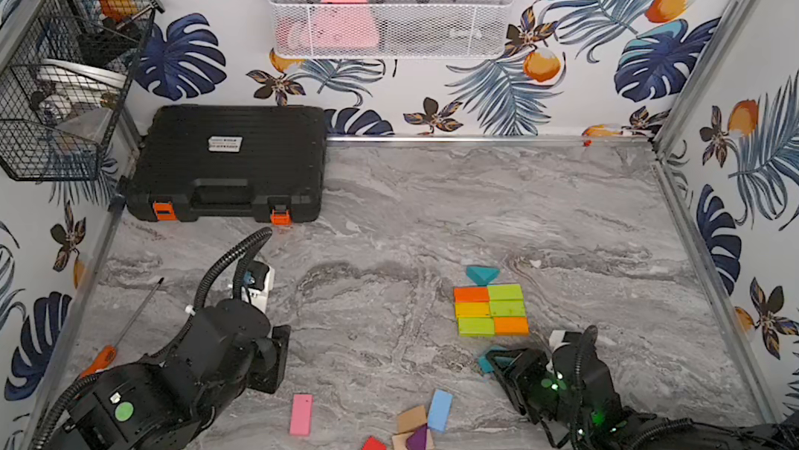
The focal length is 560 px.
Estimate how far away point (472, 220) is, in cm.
110.7
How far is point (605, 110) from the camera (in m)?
1.24
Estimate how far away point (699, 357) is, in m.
0.93
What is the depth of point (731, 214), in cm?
104.5
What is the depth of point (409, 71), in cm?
114.7
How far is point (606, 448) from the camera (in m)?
0.67
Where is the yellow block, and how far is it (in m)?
(464, 309), 0.972 m
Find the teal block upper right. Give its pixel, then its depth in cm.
(480, 276), 99.7 cm
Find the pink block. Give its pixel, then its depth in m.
(301, 419), 0.857 m
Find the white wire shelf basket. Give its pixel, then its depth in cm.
(326, 9), 93.2 cm
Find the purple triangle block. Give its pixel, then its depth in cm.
(416, 442), 80.8 cm
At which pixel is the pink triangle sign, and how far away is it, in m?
(344, 20), 0.917 m
